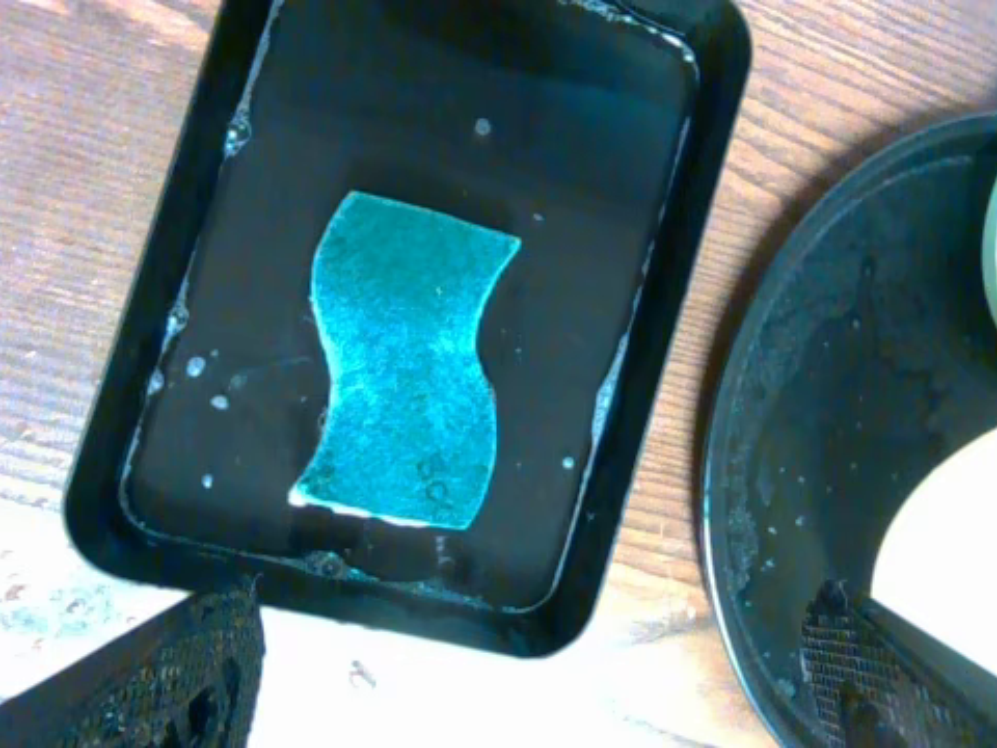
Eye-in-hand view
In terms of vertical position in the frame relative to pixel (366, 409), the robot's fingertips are further down.
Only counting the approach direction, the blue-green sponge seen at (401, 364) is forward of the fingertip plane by 0.172 meters.
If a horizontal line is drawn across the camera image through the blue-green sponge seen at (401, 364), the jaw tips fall below it.
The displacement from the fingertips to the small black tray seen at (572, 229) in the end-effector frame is 0.016 meters right, 0.002 meters up and 0.213 meters forward.
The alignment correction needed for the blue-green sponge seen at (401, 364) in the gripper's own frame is 0.053 meters left and 0.042 meters down.
